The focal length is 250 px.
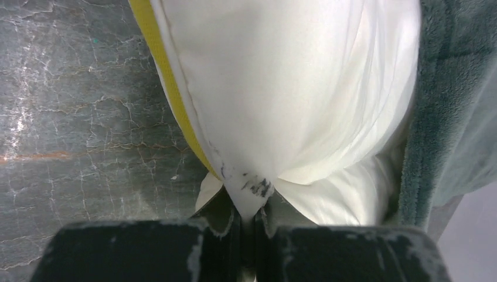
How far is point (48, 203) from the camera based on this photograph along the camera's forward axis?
0.185 m

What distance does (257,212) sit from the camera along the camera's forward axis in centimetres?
8.7

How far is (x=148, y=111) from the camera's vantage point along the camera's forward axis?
0.197 metres

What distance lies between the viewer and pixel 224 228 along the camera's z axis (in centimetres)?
6.9

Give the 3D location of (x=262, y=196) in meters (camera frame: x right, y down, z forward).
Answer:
(0.004, 0.021, 0.098)

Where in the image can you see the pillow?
(252, 187)

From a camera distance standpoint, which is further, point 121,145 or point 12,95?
point 121,145

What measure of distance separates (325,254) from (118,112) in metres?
0.194

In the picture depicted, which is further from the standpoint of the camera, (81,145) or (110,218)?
(110,218)

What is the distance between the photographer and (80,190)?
0.192 m

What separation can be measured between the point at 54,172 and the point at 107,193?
3.9 centimetres

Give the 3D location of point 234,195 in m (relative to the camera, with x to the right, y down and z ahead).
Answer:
(-0.007, 0.020, 0.095)

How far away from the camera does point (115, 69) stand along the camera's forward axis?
0.177 meters

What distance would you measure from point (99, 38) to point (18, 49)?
0.142 ft

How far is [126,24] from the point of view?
0.171 m

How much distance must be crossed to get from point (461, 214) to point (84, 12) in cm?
85.1

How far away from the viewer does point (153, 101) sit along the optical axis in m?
0.196
